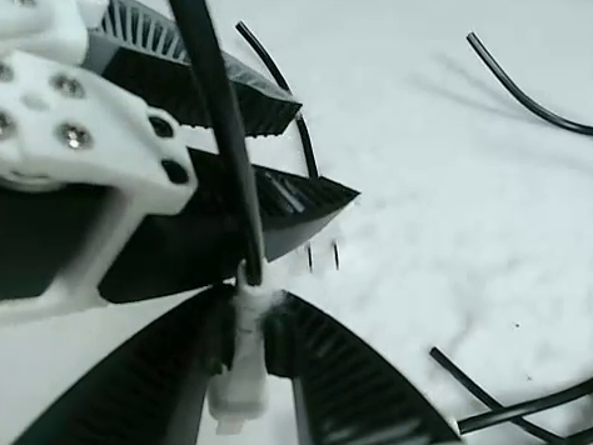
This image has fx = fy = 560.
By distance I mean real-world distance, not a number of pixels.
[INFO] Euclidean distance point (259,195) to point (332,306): 0.158 m
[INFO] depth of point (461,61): 0.367 m
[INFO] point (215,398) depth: 0.139 m
